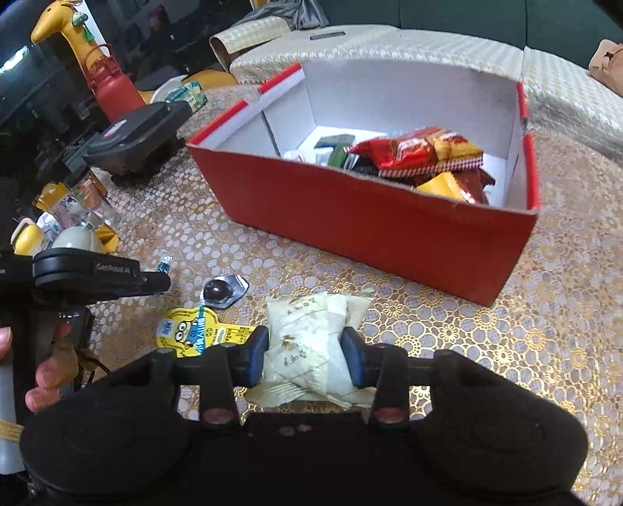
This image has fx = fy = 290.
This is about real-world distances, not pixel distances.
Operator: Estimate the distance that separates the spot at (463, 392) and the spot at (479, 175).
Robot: 8.9 inches.
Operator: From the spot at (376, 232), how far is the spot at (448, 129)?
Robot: 8.2 inches.
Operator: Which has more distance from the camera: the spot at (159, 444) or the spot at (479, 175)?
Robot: The spot at (479, 175).
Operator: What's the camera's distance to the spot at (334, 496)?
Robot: 1.4 inches.
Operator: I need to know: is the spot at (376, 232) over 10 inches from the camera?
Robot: No.
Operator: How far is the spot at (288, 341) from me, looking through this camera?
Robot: 4.9 inches.
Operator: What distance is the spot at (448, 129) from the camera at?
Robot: 11.3 inches.
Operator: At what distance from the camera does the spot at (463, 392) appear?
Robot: 2.4 inches.
